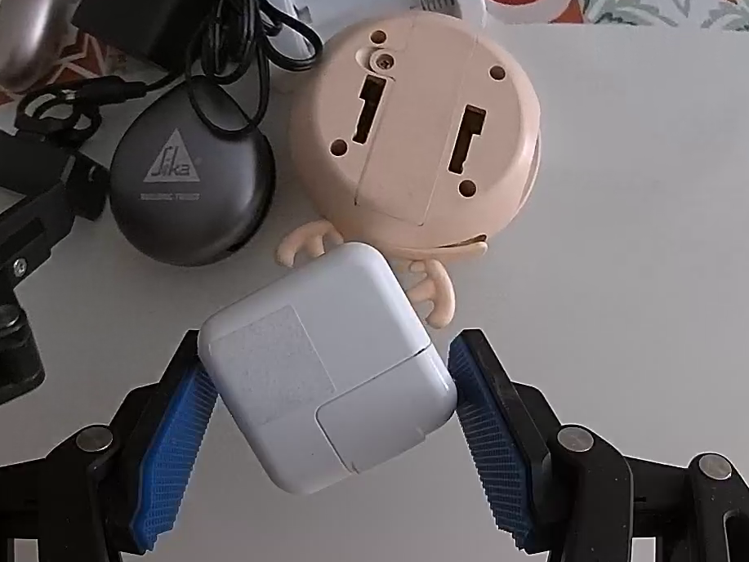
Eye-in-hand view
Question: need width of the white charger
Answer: approx. 4.1cm

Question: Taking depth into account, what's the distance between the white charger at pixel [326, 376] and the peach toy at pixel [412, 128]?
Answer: approx. 6.3cm

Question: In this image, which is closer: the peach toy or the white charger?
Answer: the white charger

